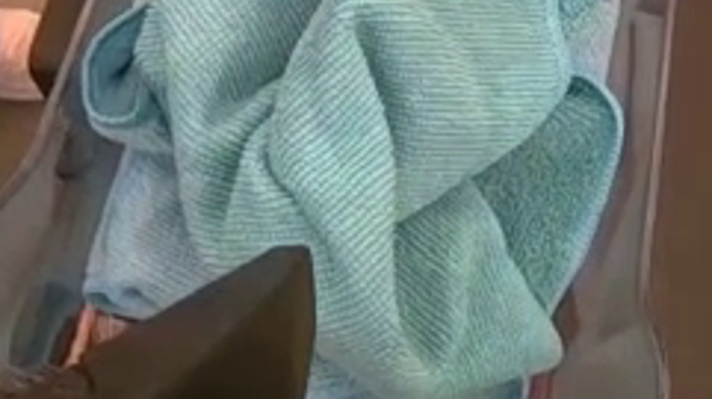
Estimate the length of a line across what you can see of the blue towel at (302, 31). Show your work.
Real size ≈ 12.1 cm
Edge pixels: (129, 12), (605, 65)
Apparent size = √((605 − 129)² + (65 − 12)²) = 479 px
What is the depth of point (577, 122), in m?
0.240
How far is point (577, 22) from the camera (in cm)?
25.7
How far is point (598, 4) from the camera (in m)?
0.264
